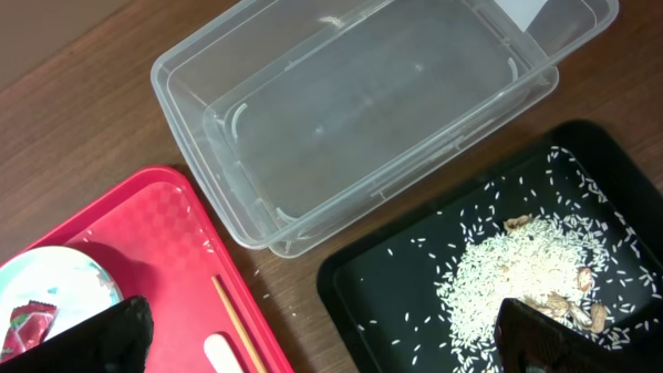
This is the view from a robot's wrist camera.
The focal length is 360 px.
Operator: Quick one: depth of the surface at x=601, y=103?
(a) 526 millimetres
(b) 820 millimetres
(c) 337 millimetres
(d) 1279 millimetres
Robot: c
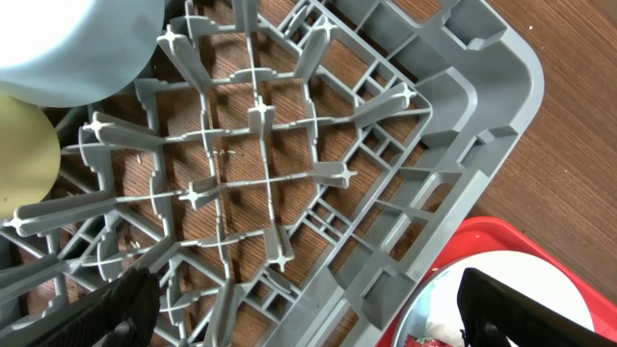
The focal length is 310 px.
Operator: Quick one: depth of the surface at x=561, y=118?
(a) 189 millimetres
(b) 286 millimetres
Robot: b
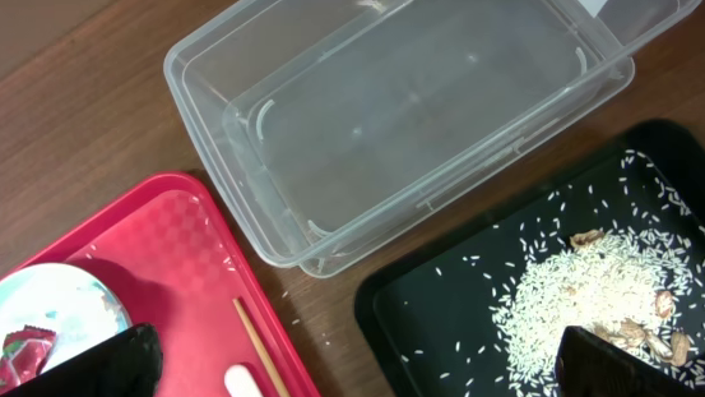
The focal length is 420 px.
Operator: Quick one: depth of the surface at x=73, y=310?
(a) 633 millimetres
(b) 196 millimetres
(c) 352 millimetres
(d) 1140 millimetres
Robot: c
